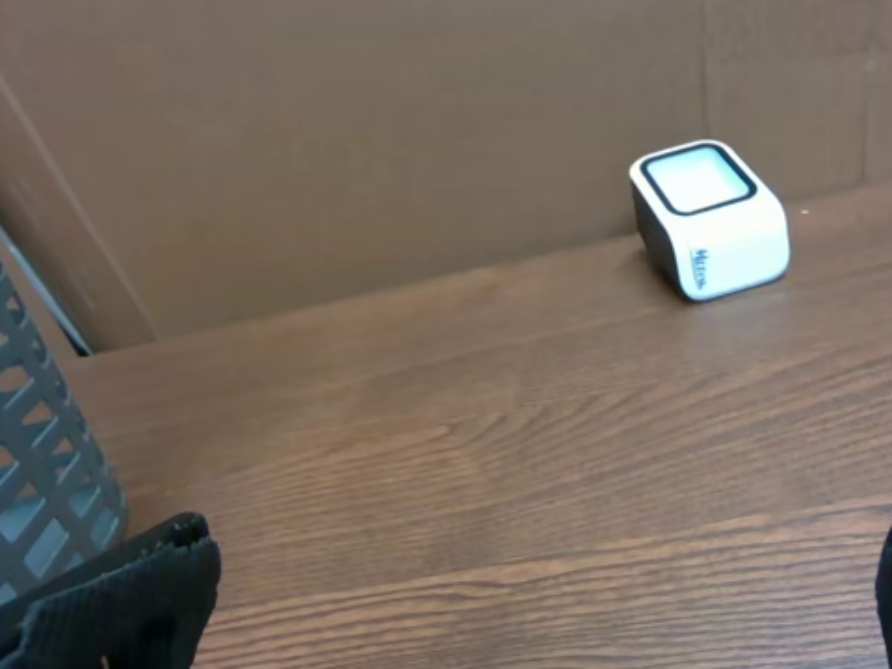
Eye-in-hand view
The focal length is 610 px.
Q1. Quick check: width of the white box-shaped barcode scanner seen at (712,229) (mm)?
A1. approx. 103 mm

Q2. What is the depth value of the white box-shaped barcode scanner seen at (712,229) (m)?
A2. approx. 0.445 m

